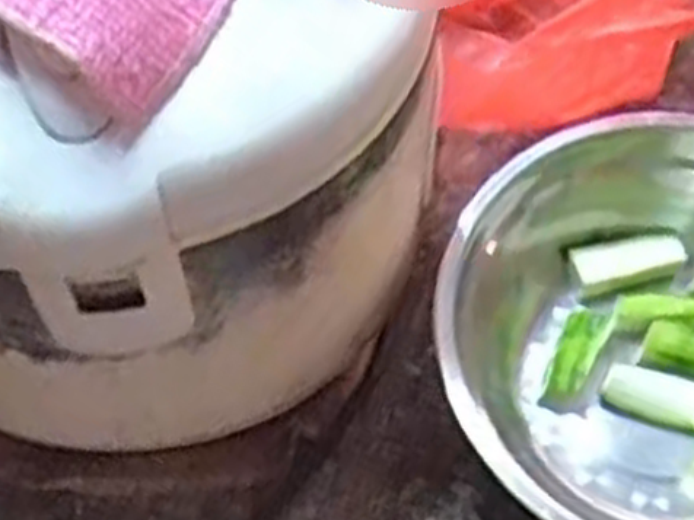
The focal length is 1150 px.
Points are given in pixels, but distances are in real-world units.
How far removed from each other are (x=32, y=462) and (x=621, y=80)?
0.365 metres

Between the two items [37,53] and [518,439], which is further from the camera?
[518,439]

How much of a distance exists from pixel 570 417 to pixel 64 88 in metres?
0.316

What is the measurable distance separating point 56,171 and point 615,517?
0.309 meters

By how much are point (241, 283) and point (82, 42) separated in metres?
0.111

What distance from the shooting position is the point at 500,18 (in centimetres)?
69.3

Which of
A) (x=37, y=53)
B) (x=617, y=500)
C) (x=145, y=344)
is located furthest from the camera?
(x=617, y=500)

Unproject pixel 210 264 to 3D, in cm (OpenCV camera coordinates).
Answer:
(-4.6, 0.2, 40.2)

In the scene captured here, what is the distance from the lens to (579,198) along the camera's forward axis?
1.987 ft

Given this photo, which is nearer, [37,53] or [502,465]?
[37,53]

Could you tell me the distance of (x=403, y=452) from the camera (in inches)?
22.16

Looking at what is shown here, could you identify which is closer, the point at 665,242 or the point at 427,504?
the point at 427,504

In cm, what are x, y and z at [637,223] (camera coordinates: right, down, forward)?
(15.9, -2.0, 62.0)

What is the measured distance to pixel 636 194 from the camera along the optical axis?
0.607 m

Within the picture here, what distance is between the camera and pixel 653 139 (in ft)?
1.893

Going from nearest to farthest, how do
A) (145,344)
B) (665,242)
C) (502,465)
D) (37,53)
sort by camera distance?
1. (37,53)
2. (145,344)
3. (502,465)
4. (665,242)

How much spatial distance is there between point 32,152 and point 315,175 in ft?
0.313

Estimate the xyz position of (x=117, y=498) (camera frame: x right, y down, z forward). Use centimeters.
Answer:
(-10.7, 11.2, 54.5)

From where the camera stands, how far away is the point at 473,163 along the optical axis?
650 millimetres

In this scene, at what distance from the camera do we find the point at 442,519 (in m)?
0.542

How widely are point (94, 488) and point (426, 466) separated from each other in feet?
0.517

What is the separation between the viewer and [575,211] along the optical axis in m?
0.611

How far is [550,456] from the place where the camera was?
55.7 centimetres
